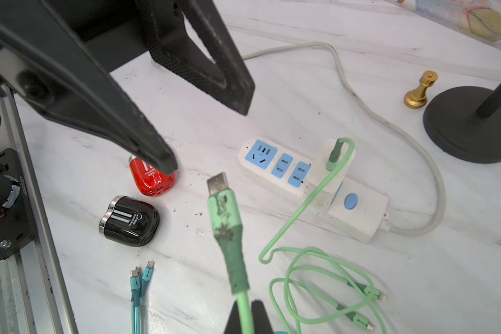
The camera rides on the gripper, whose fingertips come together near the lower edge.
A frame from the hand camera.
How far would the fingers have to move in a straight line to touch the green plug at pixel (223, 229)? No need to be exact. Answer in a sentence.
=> The green plug at pixel (223, 229) sits 0.04 m from the gripper's fingertips.
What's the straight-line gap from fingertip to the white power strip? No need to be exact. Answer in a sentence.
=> The white power strip lies roughly 0.21 m from the fingertips.
